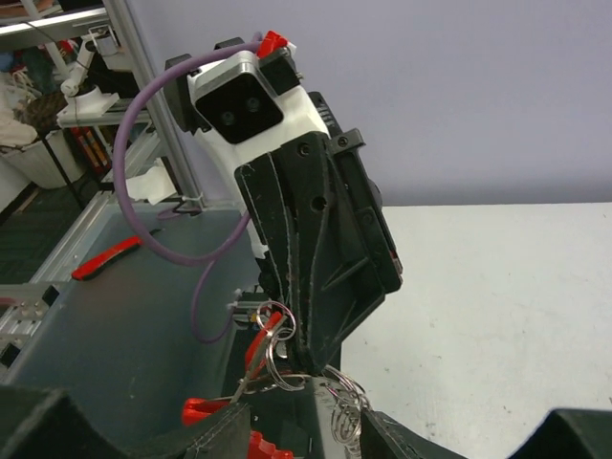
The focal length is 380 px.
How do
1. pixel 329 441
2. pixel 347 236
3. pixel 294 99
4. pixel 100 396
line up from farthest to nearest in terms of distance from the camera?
pixel 100 396 > pixel 329 441 > pixel 294 99 > pixel 347 236

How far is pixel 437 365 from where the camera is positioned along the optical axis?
521 mm

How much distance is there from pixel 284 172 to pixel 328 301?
7.5 centimetres

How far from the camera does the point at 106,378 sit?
570 mm

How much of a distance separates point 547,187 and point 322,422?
2.082ft

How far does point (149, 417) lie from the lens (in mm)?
517

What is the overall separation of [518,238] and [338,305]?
24.25 inches

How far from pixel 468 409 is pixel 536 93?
0.519 m

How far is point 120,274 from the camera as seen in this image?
728 mm

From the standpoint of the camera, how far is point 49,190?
8.757ft

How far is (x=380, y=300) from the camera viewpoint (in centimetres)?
19.8

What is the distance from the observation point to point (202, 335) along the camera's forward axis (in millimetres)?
605

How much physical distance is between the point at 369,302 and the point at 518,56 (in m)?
0.591

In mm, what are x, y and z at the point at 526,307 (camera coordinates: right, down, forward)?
(337, 120, 566)

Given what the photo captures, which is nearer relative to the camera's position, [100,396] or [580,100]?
[100,396]

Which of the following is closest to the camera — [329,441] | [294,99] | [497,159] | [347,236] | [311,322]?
[311,322]

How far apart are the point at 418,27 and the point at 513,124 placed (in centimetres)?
25.5

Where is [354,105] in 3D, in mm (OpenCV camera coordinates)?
(90, -220, 673)

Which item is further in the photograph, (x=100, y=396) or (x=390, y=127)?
(x=390, y=127)

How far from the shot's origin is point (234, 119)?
0.221 meters

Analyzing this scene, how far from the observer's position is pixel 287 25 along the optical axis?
0.592 m

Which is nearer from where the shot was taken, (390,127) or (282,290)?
(282,290)

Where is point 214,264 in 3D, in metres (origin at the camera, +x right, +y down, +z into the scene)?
(-0.170, 0.069, 0.717)
